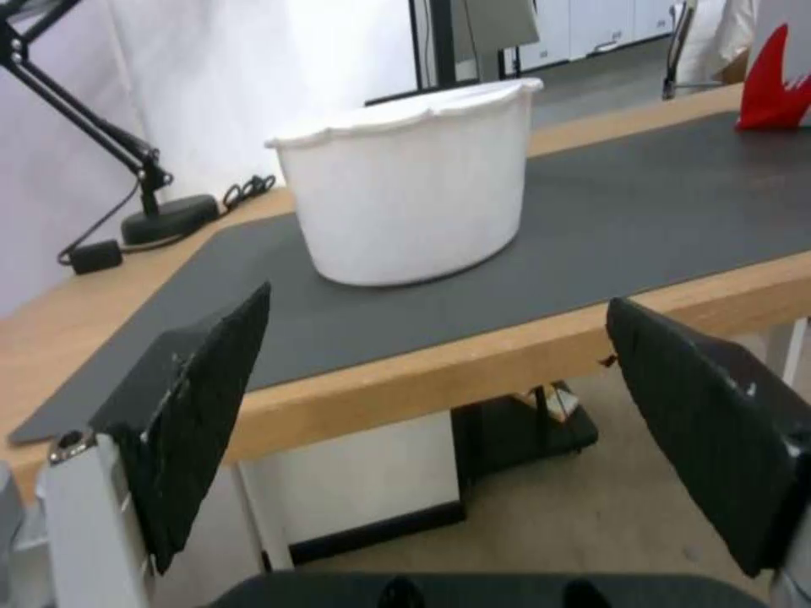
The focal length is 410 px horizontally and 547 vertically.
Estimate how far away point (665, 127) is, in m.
0.611
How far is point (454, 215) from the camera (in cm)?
29.8
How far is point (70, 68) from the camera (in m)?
0.711
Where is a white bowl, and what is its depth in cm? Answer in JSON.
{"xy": [406, 187], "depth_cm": 27.9}
